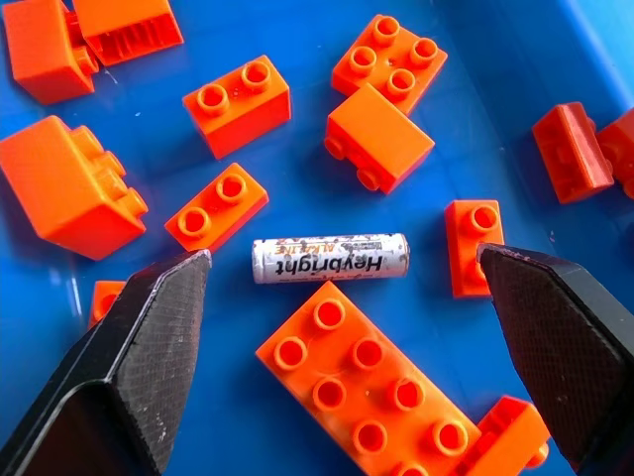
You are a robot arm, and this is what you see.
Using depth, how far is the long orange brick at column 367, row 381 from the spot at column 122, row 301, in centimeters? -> 7.2 cm
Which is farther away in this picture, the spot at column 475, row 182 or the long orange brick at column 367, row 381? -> the spot at column 475, row 182
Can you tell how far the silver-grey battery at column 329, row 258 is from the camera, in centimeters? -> 12.0 cm
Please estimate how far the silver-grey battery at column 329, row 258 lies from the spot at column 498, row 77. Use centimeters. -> 10.2 cm
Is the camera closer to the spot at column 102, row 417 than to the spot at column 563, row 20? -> yes
